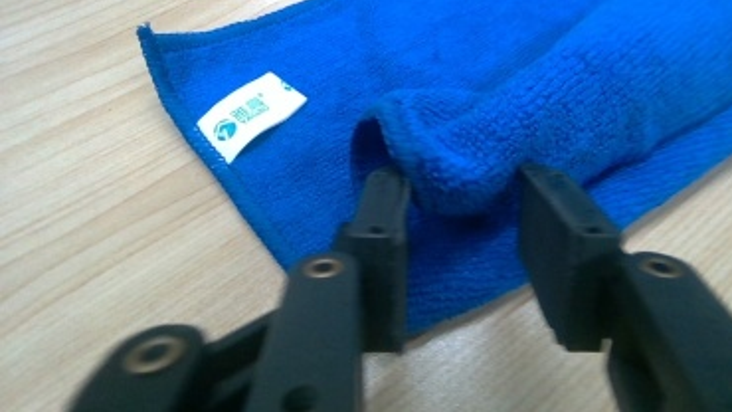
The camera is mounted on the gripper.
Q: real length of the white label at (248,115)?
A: The longest visible dimension of the white label at (248,115) is 3.5 cm.
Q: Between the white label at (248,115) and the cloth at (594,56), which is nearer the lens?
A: Between the white label at (248,115) and the cloth at (594,56), the nearer to the camera turns out to be the cloth.
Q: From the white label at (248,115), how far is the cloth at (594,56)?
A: The white label at (248,115) and the cloth at (594,56) are 11.5 cm apart.
